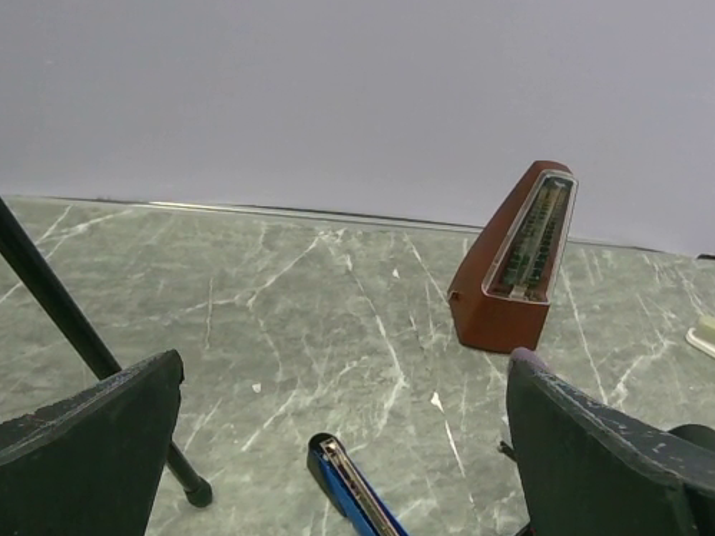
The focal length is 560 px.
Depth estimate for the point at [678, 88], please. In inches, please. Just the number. 29.1
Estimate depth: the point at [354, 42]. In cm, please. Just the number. 65.1
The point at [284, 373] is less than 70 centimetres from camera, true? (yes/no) Yes
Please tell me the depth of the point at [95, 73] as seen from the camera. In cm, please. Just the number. 63.1
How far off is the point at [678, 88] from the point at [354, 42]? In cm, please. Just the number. 43.4
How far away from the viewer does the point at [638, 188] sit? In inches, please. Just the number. 32.9
